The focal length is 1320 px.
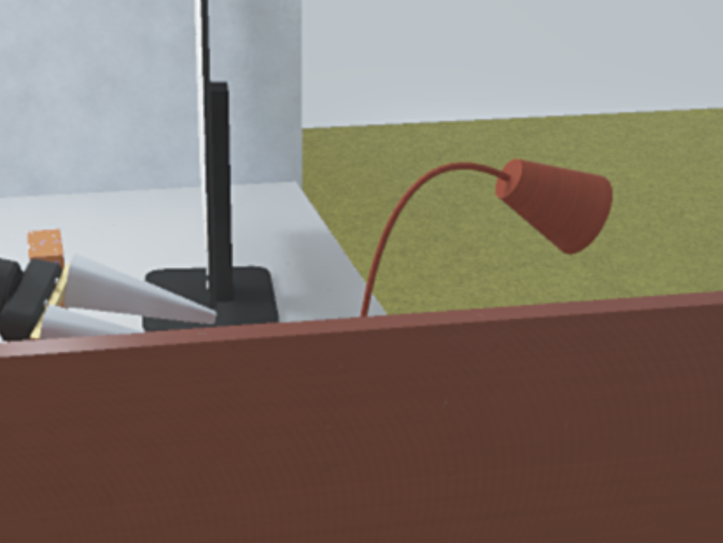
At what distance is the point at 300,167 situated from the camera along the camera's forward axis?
2.24m

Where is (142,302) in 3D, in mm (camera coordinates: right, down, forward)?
(-161, 22, 965)

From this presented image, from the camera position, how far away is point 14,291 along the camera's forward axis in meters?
0.92

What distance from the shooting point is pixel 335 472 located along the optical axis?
76.8cm

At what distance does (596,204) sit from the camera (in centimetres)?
124.2

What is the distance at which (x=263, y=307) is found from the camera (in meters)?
1.66

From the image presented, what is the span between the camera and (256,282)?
1.74 metres

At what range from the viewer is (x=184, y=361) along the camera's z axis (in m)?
0.72

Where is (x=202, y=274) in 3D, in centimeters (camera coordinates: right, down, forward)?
(-21.5, 0.3, 177.2)

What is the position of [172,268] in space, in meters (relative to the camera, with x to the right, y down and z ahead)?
(-0.258, -0.004, 1.791)

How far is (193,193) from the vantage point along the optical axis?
2170 millimetres

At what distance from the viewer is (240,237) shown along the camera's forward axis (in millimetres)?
1956
